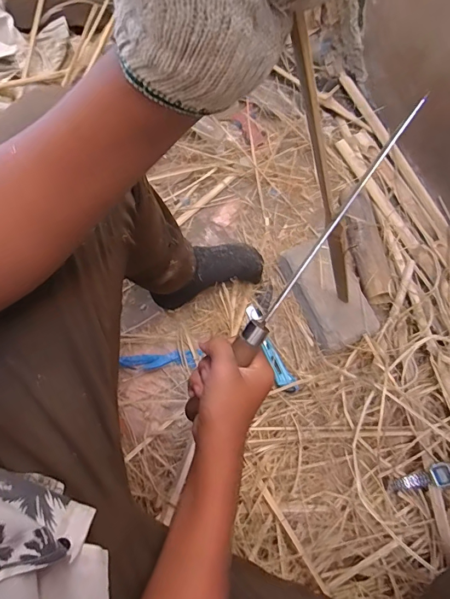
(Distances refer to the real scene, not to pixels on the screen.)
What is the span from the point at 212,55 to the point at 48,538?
0.29m

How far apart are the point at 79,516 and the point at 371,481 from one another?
50.8cm

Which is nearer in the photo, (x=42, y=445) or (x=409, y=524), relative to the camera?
(x=42, y=445)

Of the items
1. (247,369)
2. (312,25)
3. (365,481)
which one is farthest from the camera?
(312,25)

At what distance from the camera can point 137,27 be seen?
0.520 feet

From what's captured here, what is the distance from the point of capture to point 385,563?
58.8cm

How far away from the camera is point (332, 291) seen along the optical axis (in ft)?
2.35

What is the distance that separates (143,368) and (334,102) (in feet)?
2.38

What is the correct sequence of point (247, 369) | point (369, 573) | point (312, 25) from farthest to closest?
point (312, 25)
point (369, 573)
point (247, 369)

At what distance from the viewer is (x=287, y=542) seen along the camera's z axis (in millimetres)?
603

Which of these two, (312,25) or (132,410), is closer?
(132,410)

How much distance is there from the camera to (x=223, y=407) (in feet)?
1.19

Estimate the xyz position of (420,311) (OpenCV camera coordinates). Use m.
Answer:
(0.362, 0.023, 0.728)

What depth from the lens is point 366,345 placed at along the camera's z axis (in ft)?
2.25

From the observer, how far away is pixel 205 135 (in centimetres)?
84.0

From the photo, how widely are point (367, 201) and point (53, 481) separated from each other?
72.7 centimetres

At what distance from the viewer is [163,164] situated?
85.7 cm

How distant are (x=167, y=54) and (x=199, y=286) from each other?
22.72 inches

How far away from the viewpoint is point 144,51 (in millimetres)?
164

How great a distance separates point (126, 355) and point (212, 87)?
61.3 cm

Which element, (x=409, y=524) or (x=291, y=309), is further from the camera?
(x=291, y=309)

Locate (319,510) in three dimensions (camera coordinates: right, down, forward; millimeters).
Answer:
(151, 336, 628)

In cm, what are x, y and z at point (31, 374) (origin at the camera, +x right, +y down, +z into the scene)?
(-16.1, 6.3, 32.8)
